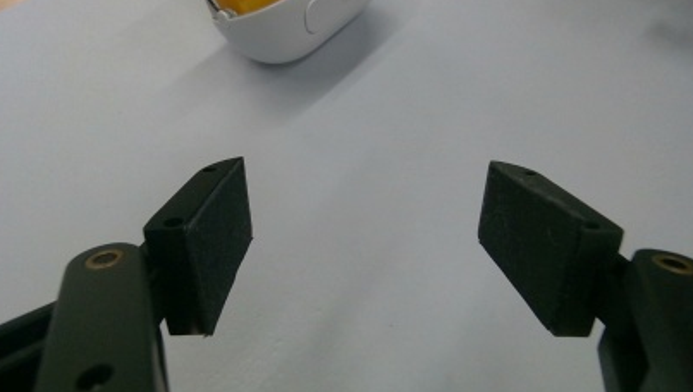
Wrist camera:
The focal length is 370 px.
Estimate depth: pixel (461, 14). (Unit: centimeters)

28.9

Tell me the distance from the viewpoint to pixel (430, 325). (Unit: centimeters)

18.3

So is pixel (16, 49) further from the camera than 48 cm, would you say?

nope

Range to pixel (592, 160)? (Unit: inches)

9.1

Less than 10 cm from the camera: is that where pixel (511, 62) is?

nope

